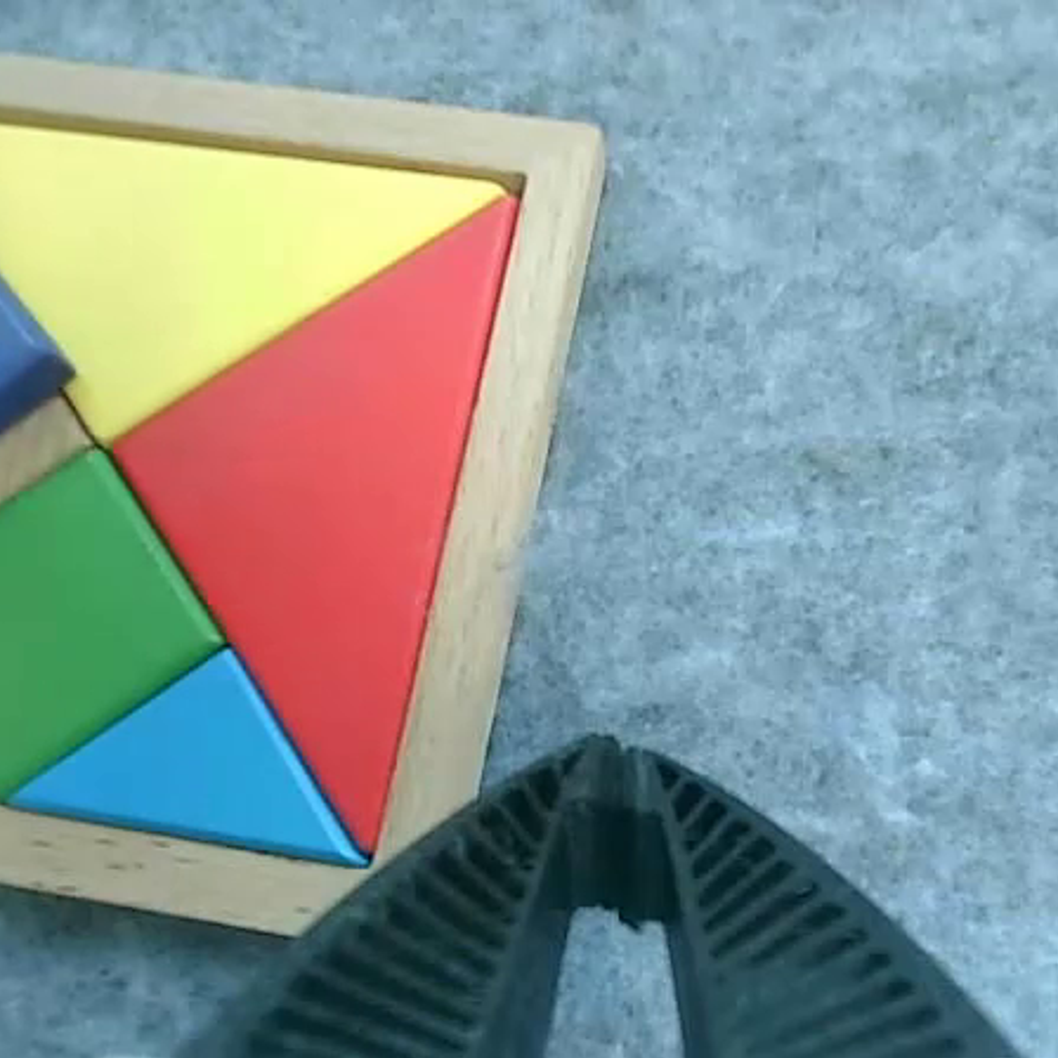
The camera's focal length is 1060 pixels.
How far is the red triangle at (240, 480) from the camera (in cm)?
14.5
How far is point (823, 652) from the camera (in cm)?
14.6
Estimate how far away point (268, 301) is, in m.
0.15
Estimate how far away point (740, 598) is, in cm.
14.8
